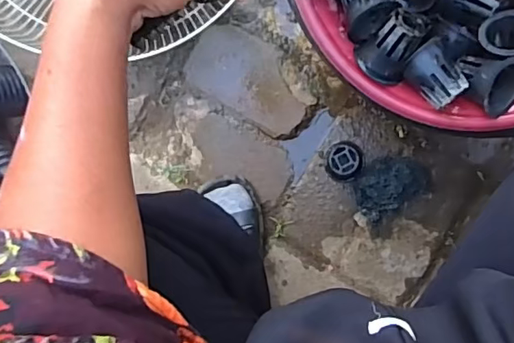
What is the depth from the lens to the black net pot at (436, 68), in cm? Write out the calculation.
Opposite edges: (414, 51), (454, 100)
Actual size across the line of sight ≈ 5.6 cm
Size in pixels = √((454 - 414)² + (100 - 51)²) = 63 px
Focal length ≈ 520 px
Distance = focal length · actual size / size in pixels = 520 · 5.6 / 63 = 46.2 cm
